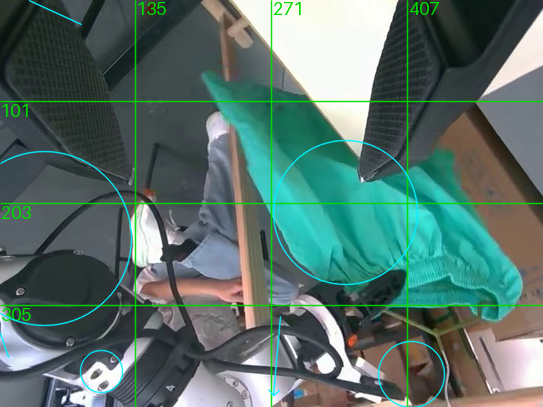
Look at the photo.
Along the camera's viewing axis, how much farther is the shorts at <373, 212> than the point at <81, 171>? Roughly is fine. By about 300 millimetres.
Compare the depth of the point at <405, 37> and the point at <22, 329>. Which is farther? The point at <22, 329> is further away.
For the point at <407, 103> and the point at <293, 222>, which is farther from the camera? It would be the point at <293, 222>.
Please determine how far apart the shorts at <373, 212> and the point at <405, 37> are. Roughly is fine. Straight line: 332 millimetres.
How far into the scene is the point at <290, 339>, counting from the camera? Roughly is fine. Somewhere near 297 millimetres.
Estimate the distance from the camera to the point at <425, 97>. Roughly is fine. The point at <425, 97> sits about 63 millimetres away.
